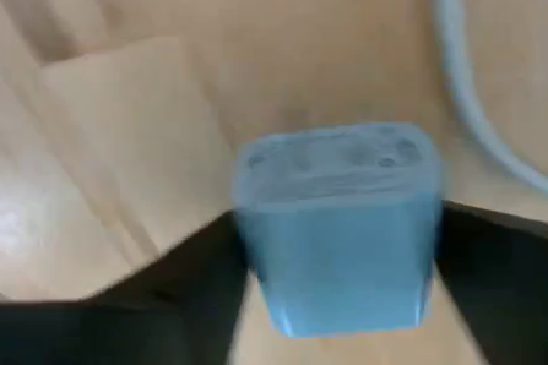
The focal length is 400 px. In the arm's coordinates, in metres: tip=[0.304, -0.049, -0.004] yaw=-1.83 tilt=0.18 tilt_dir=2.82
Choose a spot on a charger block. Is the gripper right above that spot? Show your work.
Charger block: pixel (338, 219)
Going straight down, the gripper lands at: (335, 215)
Offset right in the picture ≈ -0.001 m
Offset up in the picture ≈ 0.017 m
Picture right, in the arm's axes = (cos(yaw), sin(yaw)) = (cos(-1.83), sin(-1.83)) = (-0.256, -0.967)
Picture up, in the arm's axes = (-sin(yaw), cos(yaw)) = (0.967, -0.256)
Move = offset right × picture right + offset up × picture up = -0.001 × (-0.256, -0.967) + 0.017 × (0.967, -0.256) = (0.017, -0.003) m
New position = tip + move = (0.304, -0.049) + (0.017, -0.003) = (0.321, -0.052) m
Length of the move = √(0.017² + (-0.003)²) = 0.017 m
Lined up (within 0.02 m)? 0.017 < 0.02, so yes
